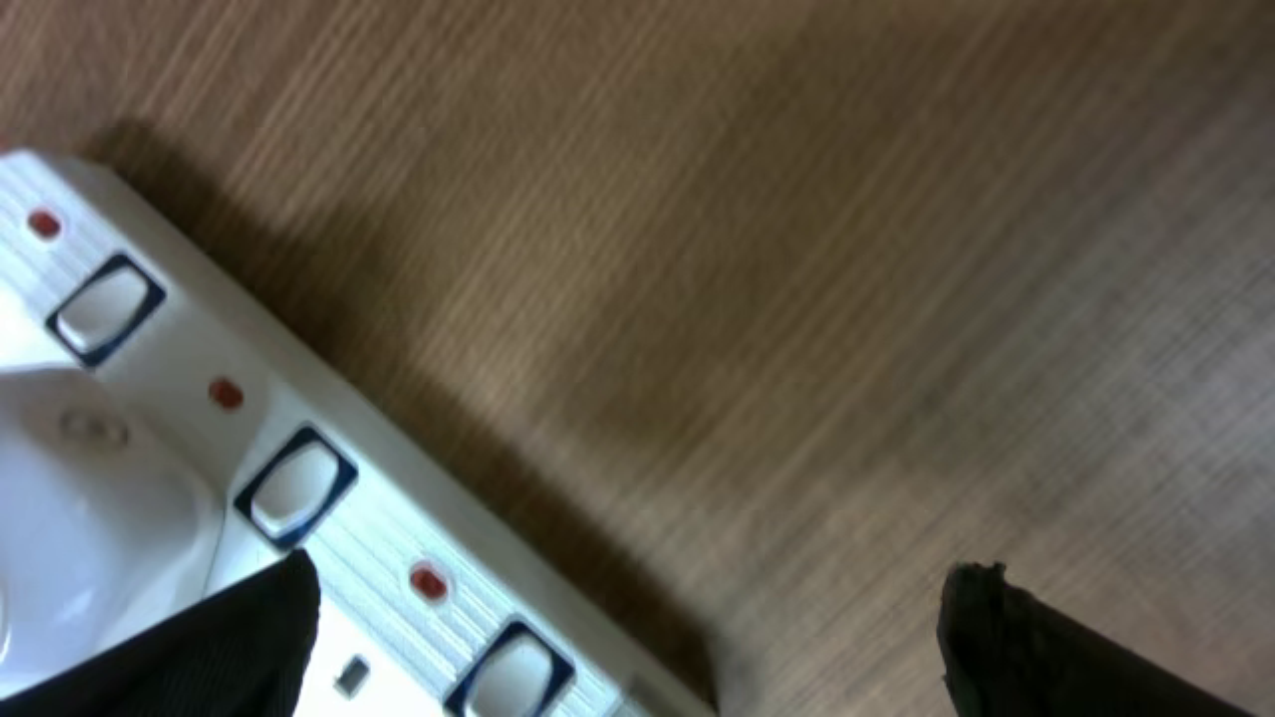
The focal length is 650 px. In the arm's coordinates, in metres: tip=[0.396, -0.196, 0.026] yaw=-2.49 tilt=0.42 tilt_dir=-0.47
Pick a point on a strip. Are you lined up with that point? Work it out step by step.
Strip: pixel (379, 528)
Going straight down, the gripper lands at: (663, 523)
Error right in the picture ≈ -0.049 m
Error up in the picture ≈ 0.001 m
Picture right, in the arm's axes = (cos(yaw), sin(yaw)) = (cos(-2.49), sin(-2.49)) = (-0.795, -0.606)
Picture up, in the arm's axes = (-sin(yaw), cos(yaw)) = (0.606, -0.795)
Move = error right × picture right + error up × picture up = -0.049 × (-0.795, -0.606) + 0.001 × (0.606, -0.795) = (0.040, 0.029) m
New position = tip + move = (0.396, -0.196) + (0.040, 0.029) = (0.436, -0.167) m
Distance to move = √(0.040² + 0.029²) = 0.049 m
Lined up (within 0.02 m)? 0.049 ≥ 0.02, so no
